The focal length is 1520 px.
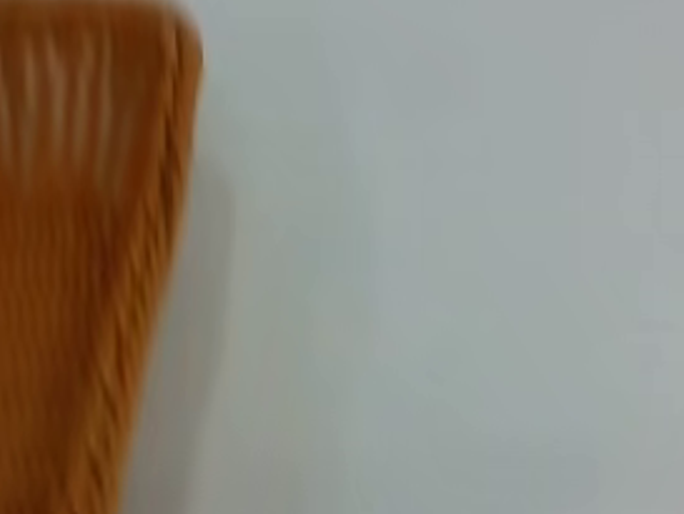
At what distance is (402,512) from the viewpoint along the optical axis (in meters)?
0.546

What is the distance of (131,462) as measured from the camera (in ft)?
1.834

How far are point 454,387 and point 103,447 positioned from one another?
6.25 inches

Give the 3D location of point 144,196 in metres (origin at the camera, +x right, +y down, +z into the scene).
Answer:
(-0.071, -0.022, 0.547)

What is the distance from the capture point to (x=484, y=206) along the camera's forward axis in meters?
0.632

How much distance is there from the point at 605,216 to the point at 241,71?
0.169 metres

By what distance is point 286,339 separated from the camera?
59.3 centimetres

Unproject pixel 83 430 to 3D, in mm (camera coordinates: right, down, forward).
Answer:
(-81, 55, 477)

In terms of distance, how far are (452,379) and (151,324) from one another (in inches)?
4.99

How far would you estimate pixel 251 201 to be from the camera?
0.635 m

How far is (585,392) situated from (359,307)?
0.091 meters

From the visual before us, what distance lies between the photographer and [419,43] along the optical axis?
687 mm

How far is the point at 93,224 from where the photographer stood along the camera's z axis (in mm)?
628

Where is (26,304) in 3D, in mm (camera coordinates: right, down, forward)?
(-126, 18, 603)

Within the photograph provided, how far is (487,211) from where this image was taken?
63.0 cm

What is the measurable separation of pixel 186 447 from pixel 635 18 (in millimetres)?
282

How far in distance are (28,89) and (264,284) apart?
128 millimetres

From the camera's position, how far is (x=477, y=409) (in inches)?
22.56
